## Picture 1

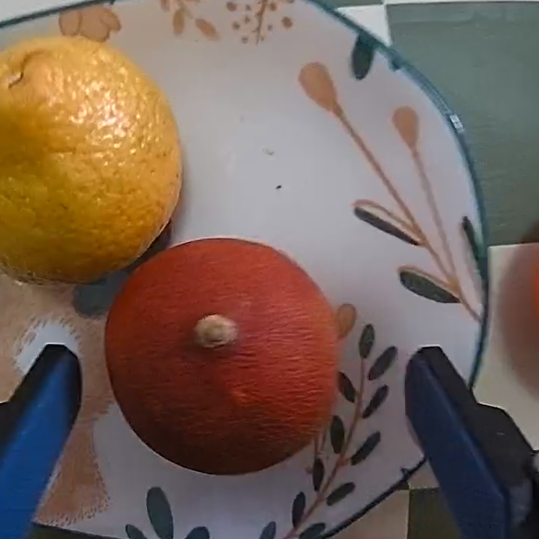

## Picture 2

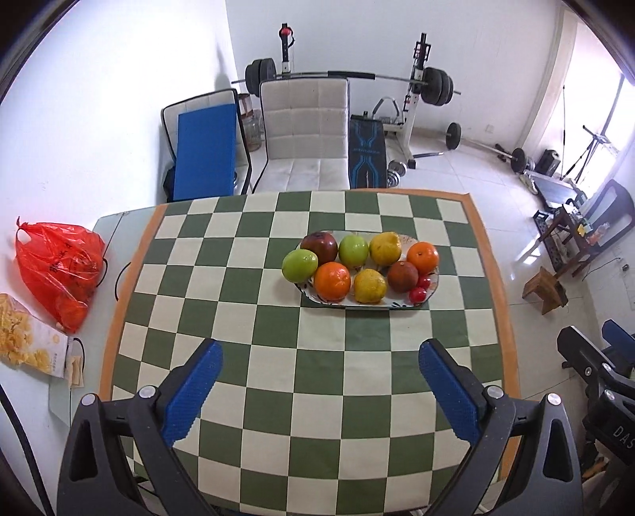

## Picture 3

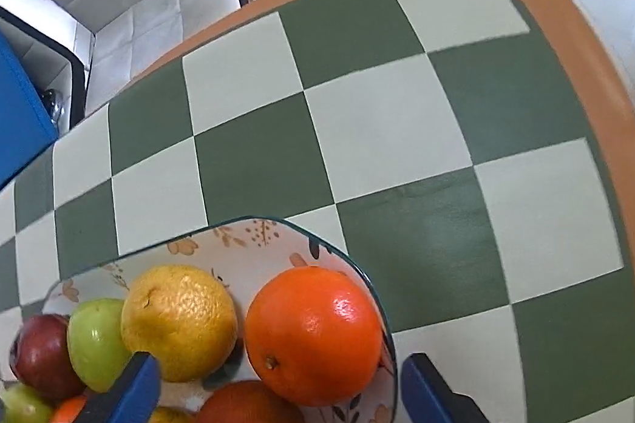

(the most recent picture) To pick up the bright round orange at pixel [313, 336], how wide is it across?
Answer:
About 55 millimeters, judging by the image.
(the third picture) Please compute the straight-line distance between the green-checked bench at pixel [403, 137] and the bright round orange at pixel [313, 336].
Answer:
Close to 120 millimeters.
